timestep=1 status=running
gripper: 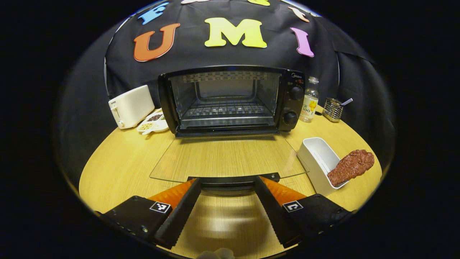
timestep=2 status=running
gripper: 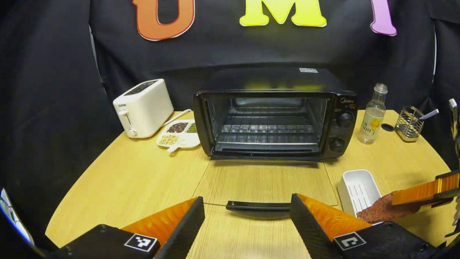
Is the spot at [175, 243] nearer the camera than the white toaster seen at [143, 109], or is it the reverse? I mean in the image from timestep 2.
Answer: The spot at [175, 243].
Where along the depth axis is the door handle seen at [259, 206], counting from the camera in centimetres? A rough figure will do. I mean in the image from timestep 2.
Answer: About 29 cm.
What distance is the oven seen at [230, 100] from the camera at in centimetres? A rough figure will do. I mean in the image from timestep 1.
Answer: About 44 cm.
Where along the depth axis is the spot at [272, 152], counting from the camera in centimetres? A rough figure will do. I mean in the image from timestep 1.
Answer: About 25 cm.
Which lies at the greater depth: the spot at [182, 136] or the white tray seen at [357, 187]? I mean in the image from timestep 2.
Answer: The spot at [182, 136].
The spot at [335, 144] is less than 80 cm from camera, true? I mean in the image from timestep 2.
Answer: Yes.
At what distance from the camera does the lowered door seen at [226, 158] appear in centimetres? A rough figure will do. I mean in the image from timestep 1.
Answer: About 24 cm.
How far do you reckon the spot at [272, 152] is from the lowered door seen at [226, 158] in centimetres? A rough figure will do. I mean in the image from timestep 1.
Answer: About 11 cm.
